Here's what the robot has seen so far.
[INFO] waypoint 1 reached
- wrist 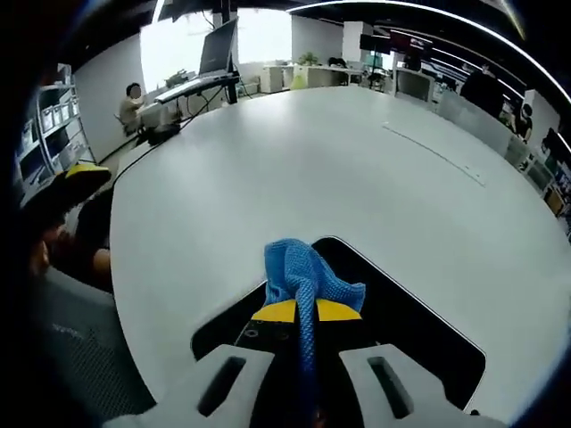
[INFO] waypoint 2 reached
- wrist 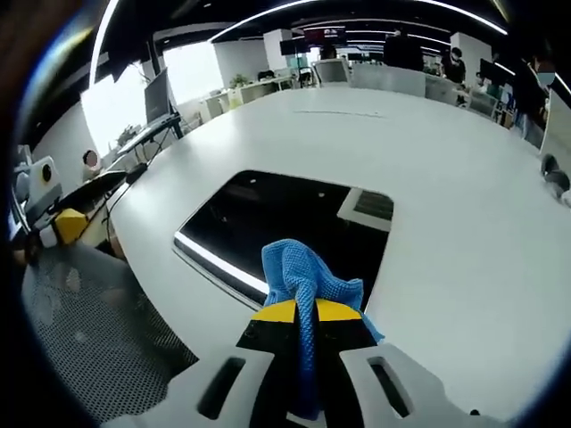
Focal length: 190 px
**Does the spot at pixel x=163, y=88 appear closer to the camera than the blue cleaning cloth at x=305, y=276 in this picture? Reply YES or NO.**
NO.

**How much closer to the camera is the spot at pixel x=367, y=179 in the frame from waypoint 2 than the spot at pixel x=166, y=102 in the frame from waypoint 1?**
19.0 cm.

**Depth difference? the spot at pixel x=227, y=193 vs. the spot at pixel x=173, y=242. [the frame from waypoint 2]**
5.0 cm.

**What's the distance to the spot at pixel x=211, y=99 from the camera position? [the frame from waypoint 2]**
369.1 cm.

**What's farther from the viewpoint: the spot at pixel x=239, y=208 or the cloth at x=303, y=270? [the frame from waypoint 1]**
The spot at pixel x=239, y=208.

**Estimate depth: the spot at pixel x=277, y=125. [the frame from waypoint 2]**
45.5 cm.

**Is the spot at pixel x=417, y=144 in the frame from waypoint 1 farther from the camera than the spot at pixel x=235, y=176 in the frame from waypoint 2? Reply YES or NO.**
YES.

